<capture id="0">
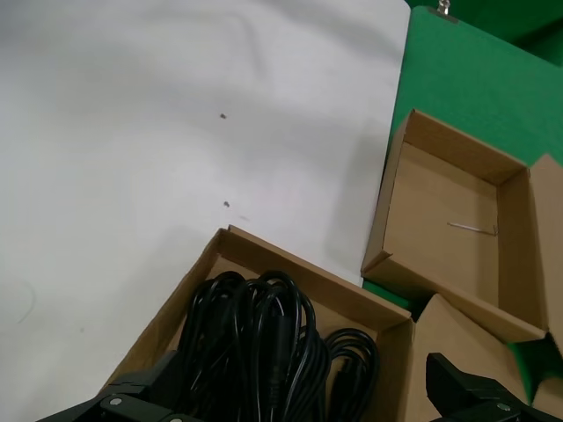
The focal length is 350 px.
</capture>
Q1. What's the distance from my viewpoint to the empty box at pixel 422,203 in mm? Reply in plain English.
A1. It's 448 mm away.

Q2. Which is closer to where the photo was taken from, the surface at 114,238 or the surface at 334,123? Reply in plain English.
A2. The surface at 114,238.

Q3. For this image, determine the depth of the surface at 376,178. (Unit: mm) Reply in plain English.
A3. Estimated at 447 mm.

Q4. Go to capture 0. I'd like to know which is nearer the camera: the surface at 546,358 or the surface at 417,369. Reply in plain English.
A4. The closer one is the surface at 417,369.

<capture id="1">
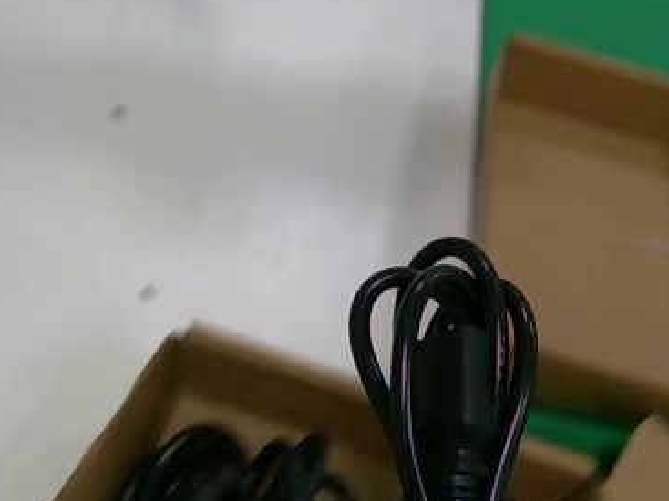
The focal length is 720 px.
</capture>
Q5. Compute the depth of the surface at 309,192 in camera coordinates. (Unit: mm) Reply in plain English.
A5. Around 423 mm.

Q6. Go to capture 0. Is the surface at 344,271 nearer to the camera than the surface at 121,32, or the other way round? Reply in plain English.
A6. Closer: the surface at 344,271

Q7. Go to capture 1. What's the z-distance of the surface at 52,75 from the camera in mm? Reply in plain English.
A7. Roughly 446 mm from the viewpoint.

